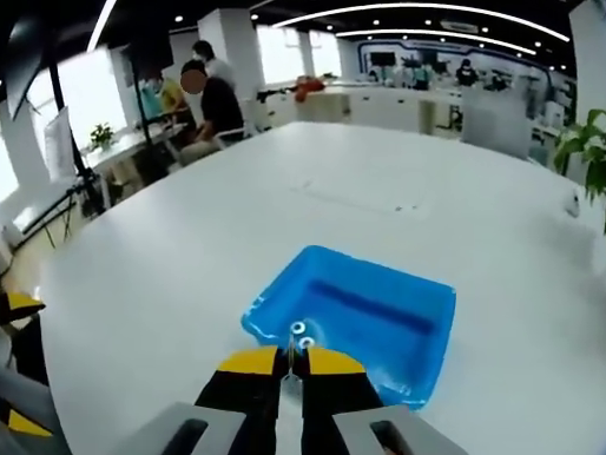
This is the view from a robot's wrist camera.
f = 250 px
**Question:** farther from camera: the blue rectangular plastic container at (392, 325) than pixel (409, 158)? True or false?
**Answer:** false

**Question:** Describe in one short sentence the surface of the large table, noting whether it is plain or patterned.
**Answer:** The table has a plain, smooth white surface.

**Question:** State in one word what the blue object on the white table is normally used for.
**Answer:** Storage

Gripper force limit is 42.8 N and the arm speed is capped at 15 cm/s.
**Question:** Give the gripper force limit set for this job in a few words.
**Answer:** 42.8 N

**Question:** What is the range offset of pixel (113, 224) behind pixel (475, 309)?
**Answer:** about 253 millimetres

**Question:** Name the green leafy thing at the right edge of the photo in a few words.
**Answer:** A leafy plant

